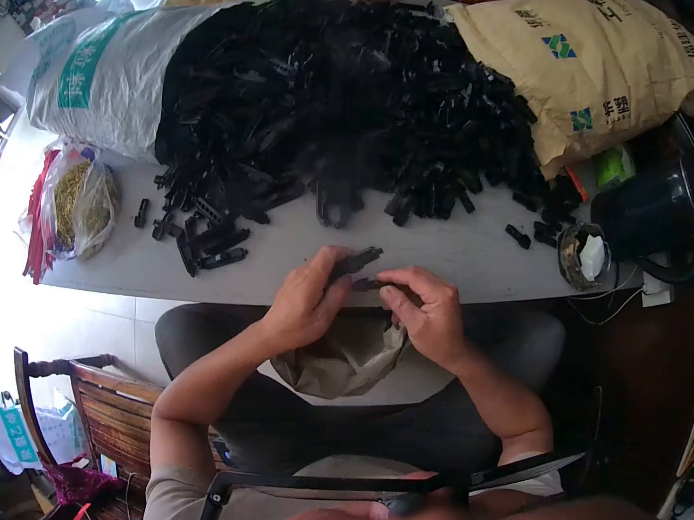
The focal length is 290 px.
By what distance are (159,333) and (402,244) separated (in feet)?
1.367

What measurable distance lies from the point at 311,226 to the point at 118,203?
14.61 inches

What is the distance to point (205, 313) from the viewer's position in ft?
1.533

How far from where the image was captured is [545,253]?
0.405 meters

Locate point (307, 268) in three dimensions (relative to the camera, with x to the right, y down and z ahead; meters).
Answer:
(-0.043, 0.009, 0.315)

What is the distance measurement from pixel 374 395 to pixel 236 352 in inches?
11.40

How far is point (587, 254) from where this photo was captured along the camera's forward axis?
1.204ft

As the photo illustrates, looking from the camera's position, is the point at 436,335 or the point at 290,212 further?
the point at 290,212

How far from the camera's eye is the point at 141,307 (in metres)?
0.907

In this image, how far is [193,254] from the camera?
38.1cm

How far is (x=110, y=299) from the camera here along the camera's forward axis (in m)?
0.869

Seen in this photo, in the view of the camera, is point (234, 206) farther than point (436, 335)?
Yes

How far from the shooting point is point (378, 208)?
40.7 cm

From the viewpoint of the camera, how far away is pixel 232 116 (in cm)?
36.7

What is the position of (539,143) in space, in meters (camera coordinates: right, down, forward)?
(0.317, -0.191, 0.373)

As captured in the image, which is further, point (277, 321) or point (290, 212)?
point (290, 212)

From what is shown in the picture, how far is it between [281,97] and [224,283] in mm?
284

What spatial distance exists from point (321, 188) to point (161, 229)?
264 mm

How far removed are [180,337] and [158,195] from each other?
235mm

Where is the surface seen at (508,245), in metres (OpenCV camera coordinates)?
(0.256, -0.023, 0.408)

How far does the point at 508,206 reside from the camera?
1.365ft
